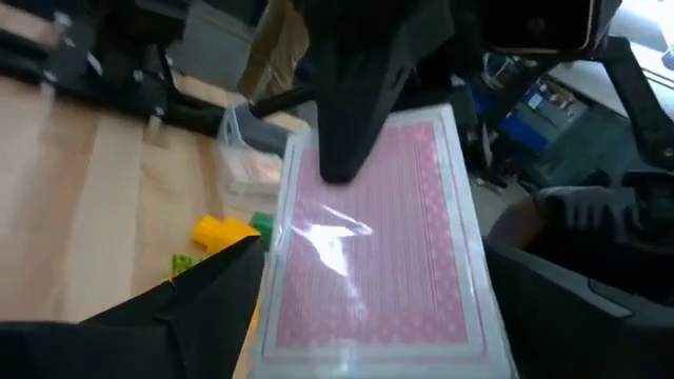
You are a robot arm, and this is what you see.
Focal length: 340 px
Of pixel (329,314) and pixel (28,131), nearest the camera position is pixel (329,314).
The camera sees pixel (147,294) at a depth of 6.7 centimetres.
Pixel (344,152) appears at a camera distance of 12.1 centimetres.
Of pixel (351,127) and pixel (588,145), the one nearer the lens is pixel (351,127).
